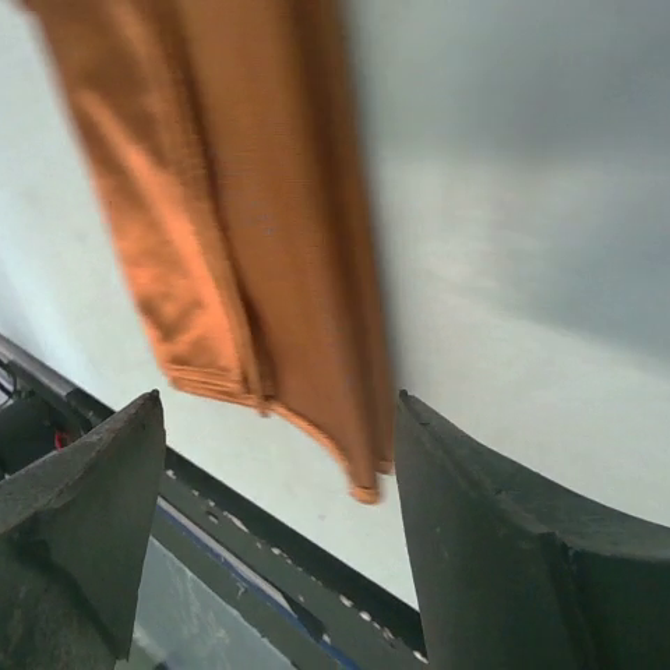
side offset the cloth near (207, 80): 2.2 centimetres left.
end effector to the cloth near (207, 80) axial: 10.0 centimetres.
